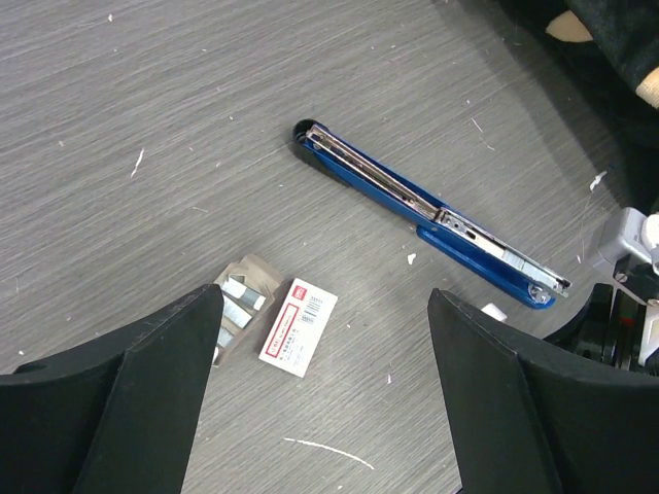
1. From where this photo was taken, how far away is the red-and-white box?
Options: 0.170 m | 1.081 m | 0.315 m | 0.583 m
0.315 m
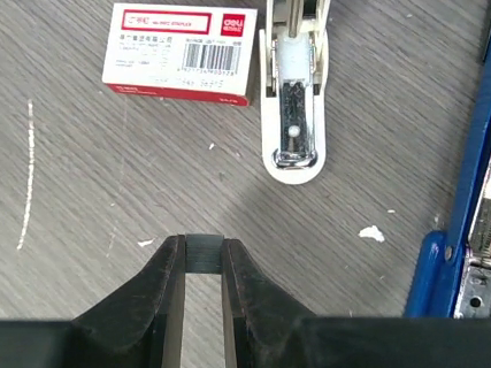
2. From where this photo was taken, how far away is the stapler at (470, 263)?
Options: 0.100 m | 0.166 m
0.166 m
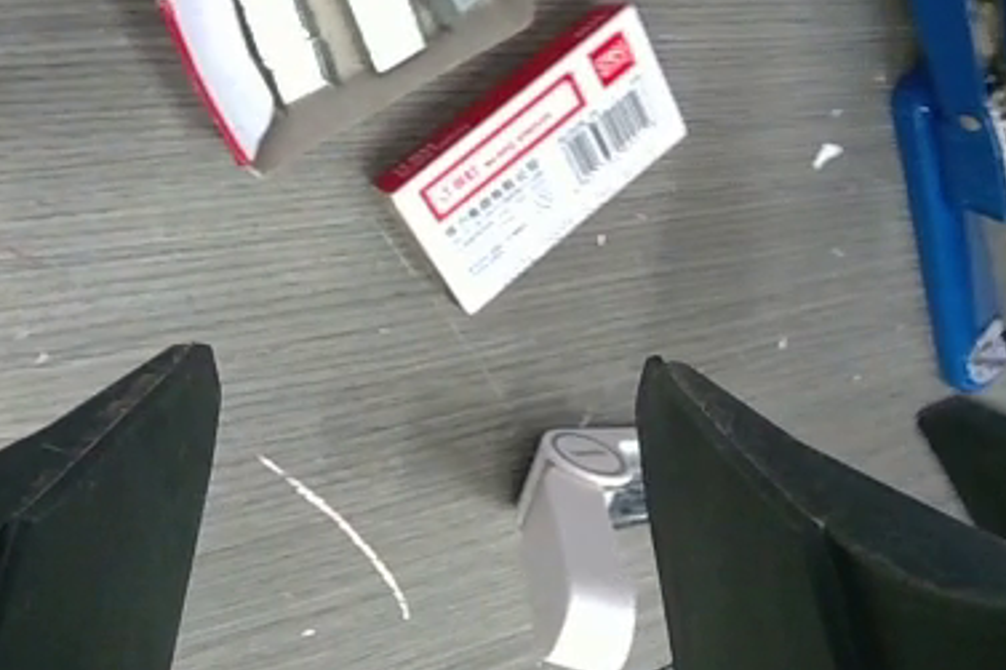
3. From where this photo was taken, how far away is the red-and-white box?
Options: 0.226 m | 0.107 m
0.226 m
